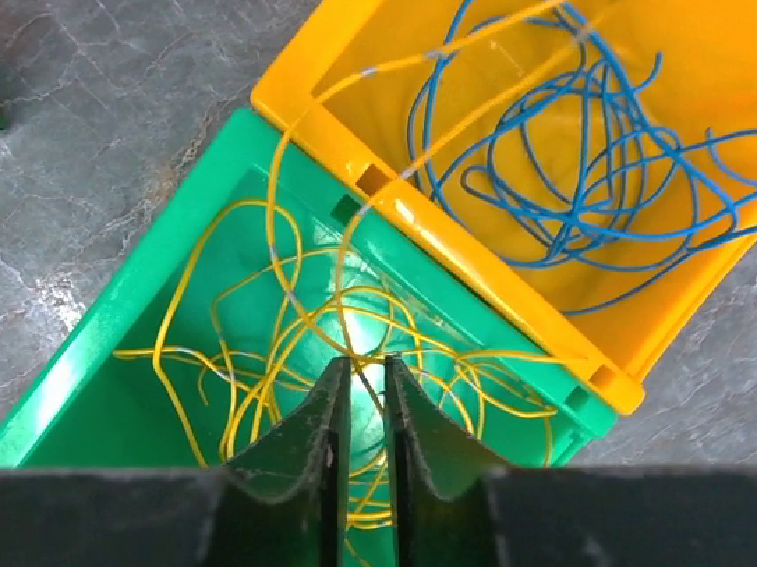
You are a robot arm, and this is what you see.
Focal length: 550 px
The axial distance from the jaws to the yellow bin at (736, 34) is 76 mm.
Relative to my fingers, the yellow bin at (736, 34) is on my right.
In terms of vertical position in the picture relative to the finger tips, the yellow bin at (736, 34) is further up.
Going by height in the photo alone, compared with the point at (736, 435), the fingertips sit higher.
